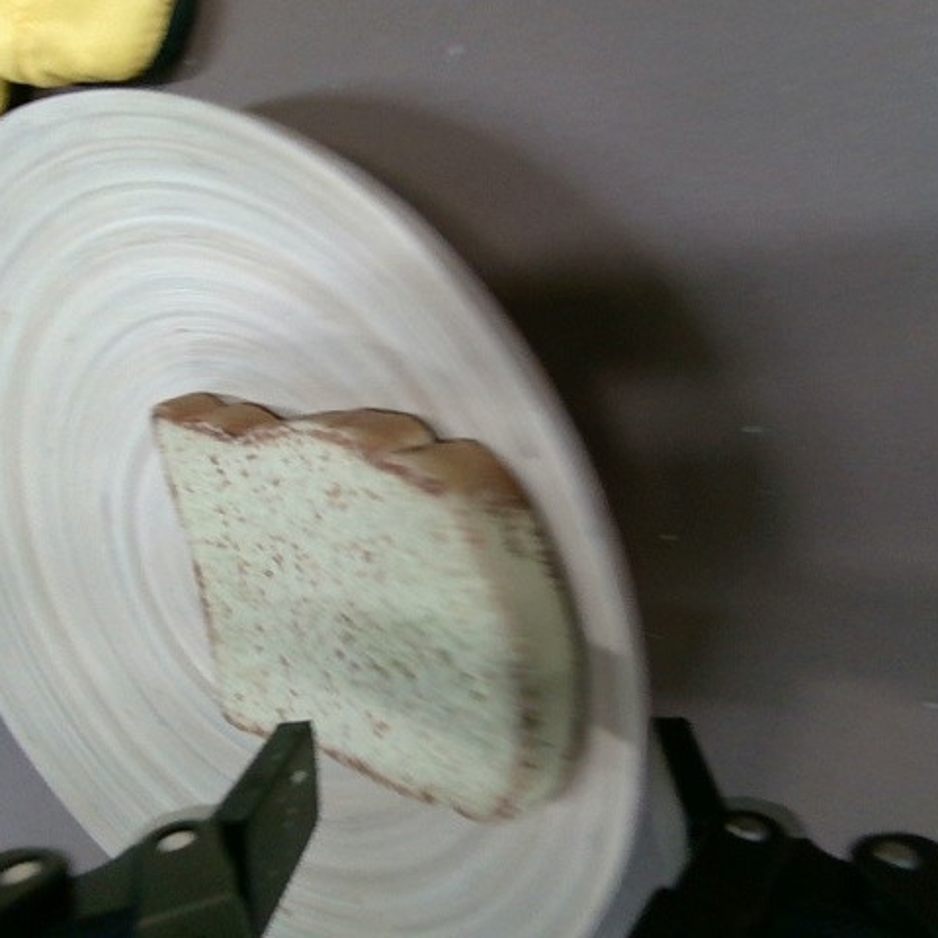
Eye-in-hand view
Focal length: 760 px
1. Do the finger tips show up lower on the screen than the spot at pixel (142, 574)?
Yes.
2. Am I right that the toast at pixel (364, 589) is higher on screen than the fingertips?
Yes.
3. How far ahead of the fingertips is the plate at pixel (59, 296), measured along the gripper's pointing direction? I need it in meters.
That'd be 0.090 metres.
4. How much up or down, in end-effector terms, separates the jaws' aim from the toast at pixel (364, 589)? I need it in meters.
Around 0.023 metres up, I think.
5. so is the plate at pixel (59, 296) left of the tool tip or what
yes
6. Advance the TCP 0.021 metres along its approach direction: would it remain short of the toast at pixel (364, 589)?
yes
